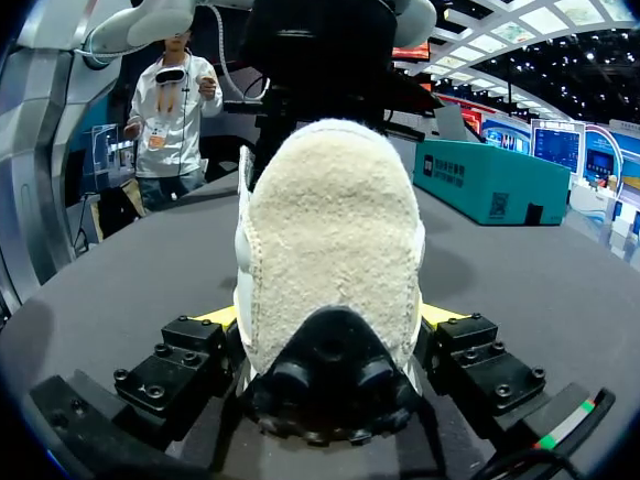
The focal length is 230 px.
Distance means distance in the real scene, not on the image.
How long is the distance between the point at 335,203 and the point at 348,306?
0.03m

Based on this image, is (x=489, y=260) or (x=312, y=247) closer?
(x=312, y=247)

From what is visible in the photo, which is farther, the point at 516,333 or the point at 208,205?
the point at 208,205

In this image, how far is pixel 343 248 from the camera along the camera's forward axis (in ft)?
0.24

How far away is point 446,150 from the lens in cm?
43.6

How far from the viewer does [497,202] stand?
12.40 inches

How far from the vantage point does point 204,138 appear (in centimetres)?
229.1

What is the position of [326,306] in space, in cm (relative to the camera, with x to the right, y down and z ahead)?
(0.2, 2.0, 6.9)

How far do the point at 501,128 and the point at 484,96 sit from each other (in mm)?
1002

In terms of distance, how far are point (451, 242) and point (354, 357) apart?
0.28 meters

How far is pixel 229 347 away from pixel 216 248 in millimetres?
198

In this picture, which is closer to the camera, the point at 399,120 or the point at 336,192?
the point at 336,192

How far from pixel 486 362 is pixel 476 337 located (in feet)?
0.04

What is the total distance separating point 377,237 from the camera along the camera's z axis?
2.88 inches

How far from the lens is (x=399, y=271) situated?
0.236ft

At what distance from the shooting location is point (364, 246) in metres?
0.07

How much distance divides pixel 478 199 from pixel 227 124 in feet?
8.73

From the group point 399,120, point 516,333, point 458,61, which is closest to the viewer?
point 516,333

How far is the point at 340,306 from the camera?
0.225 feet

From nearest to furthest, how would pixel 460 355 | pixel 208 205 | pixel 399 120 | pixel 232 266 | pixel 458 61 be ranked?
pixel 460 355 → pixel 232 266 → pixel 208 205 → pixel 399 120 → pixel 458 61

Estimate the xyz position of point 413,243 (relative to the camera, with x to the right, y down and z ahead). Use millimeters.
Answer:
(32, 2, 75)

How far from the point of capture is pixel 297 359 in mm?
61

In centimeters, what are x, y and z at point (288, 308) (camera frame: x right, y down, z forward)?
(-1.0, 2.2, 7.1)
